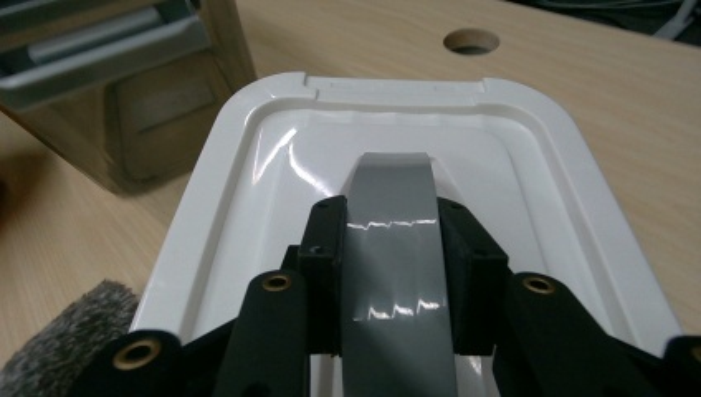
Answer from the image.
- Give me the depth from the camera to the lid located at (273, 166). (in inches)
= 6.3
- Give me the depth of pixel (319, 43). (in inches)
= 14.1
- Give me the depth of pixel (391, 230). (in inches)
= 3.4
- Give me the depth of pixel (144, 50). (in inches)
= 6.3
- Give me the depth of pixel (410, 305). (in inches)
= 3.0
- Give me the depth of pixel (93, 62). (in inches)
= 6.0
